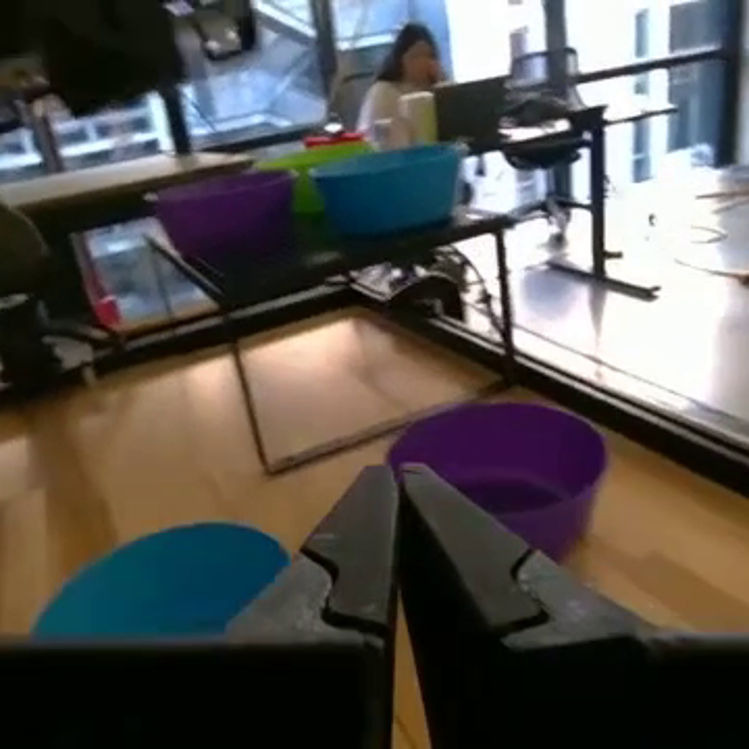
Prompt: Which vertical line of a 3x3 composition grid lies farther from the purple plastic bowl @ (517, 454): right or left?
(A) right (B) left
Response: (B) left

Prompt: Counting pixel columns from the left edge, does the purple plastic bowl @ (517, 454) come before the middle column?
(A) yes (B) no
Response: (B) no

